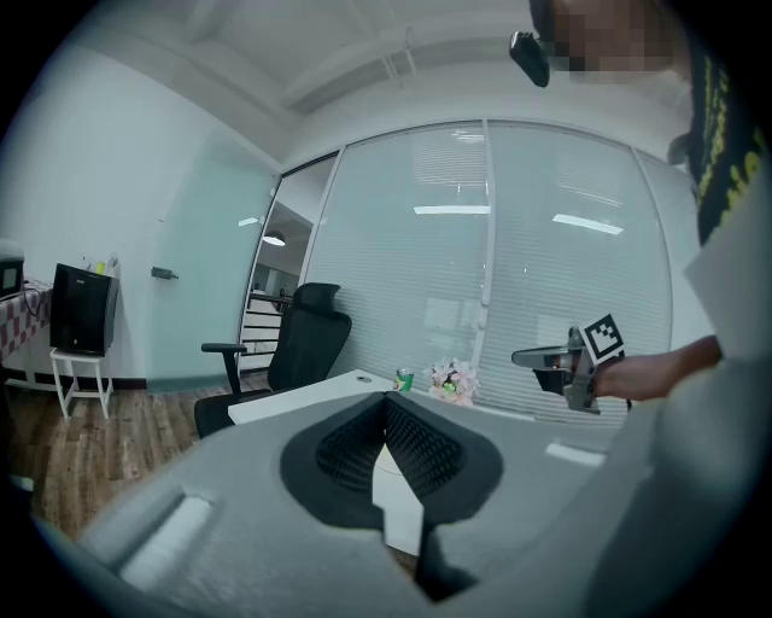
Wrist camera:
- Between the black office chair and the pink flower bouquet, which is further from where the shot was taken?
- Farther: the black office chair
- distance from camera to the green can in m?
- About 0.62 metres.
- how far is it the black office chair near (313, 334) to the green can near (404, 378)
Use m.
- 0.55 metres
